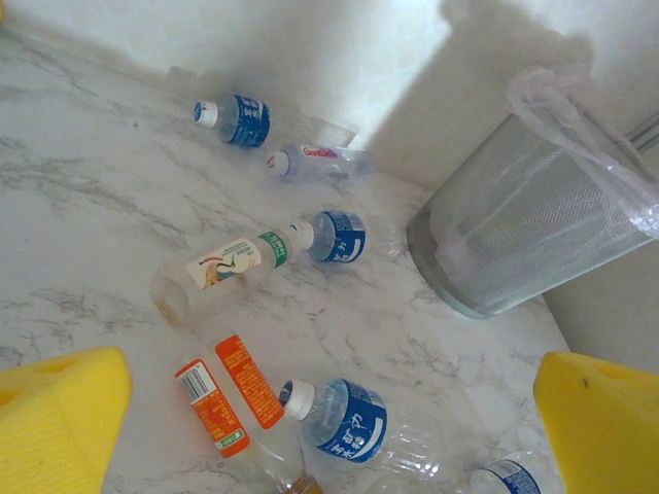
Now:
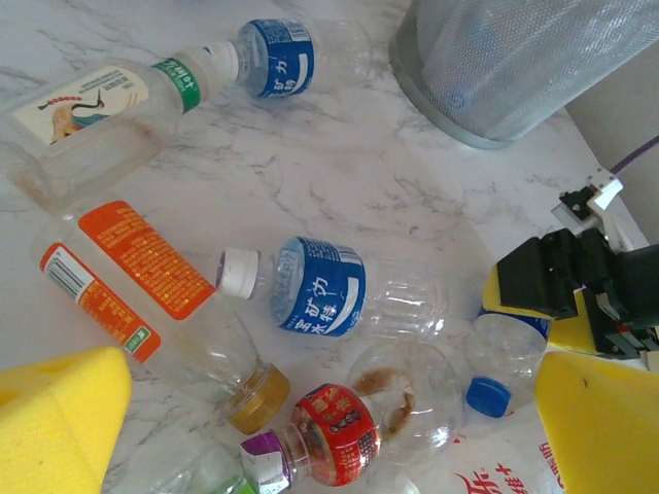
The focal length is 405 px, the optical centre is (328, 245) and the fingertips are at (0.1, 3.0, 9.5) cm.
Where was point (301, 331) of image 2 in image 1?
[333, 454]
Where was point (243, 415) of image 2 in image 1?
out of view
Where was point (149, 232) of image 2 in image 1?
[251, 360]
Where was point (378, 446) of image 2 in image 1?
out of view
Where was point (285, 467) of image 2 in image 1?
out of view
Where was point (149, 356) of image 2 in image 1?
[236, 453]
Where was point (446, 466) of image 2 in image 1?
out of view
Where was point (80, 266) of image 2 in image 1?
[210, 378]
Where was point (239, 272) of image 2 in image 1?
[301, 399]
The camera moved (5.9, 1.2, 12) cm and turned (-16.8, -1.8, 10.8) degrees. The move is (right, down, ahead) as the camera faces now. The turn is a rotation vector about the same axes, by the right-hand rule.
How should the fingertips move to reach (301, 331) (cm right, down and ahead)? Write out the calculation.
In image 1: (333, 454)
Lens distortion: small
Corrected for the turn = (333, 454) rotated by (16.8, 1.8, -10.8) degrees = (370, 316)
Parallax in x = 370 - 301 = 69 px
Pixels from centre = 370 - 328 = 42 px
Depth = (focal length · move right - pixels from centre · move ahead) / parallax = (405 · 5.9 - 42 · 12) / 69 = (2389.5 - 504) / 69 = 1885.5 / 69 = 27.3 cm
Right of the camera = (x - centre x) · depth / focal length = (301 - 328) · 27.3 / 405 = -1.8 cm
Down from the camera = (y - centre y) · depth / focal length = (331 - 245) · 27.3 / 405 = 5.8 cm
From the fingertips = (right, down, depth) - fingertips = (-1.8, 5.8, 27.3) - (0.1, 3.0, 9.5) = (-1.9, 2.8, 17.8) cm
Between the fingers? no
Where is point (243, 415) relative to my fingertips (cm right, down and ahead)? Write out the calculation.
In image 1: out of view, so can't triangulate
Depth ≈ 22.4 cm
Right of the camera = (x - centre x) · depth / focal length = (243 - 328) · 22.4 / 405 = -4.7 cm
Down from the camera = (y - centre y) · depth / focal length = (415 - 245) · 22.4 / 405 = 9.4 cm
From the fingertips = (right, down, depth) - fingertips = (-4.7, 9.4, 22.4) - (0.1, 3.0, 9.5) = (-4.8, 6.4, 12.9) cm
Between the fingers? no
